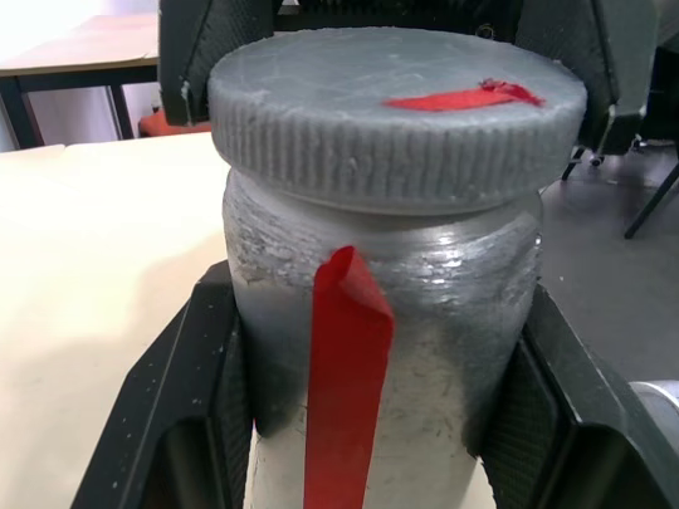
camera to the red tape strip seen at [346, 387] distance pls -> 2.5 inches
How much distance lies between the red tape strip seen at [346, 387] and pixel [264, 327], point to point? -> 0.5 inches
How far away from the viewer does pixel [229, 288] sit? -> 3.0 inches
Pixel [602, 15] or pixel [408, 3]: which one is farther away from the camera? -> pixel [408, 3]
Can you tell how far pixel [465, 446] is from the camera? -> 2.9 inches
